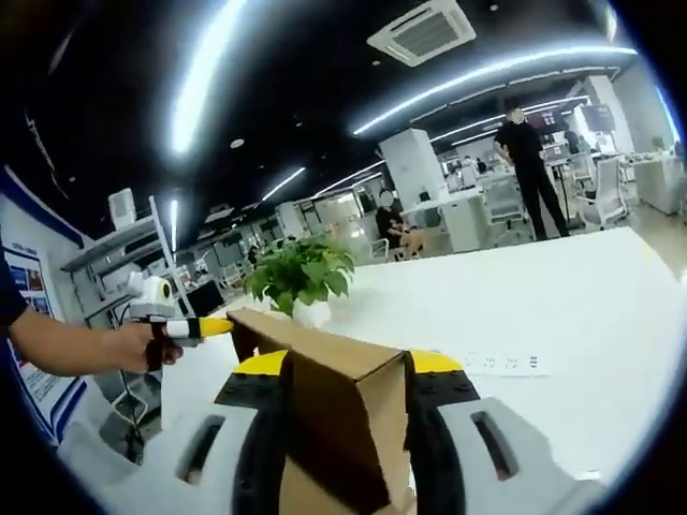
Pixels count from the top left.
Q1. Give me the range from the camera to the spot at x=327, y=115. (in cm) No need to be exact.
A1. 303 cm from the camera.

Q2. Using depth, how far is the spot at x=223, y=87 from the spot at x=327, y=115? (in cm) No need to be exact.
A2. It's about 178 cm.

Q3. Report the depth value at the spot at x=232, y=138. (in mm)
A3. About 2642 mm from the camera.

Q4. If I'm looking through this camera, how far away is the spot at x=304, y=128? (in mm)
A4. 3196 mm.

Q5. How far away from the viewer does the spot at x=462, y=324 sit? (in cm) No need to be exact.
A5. It's about 45 cm away.

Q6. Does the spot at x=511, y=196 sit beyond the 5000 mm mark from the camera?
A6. No

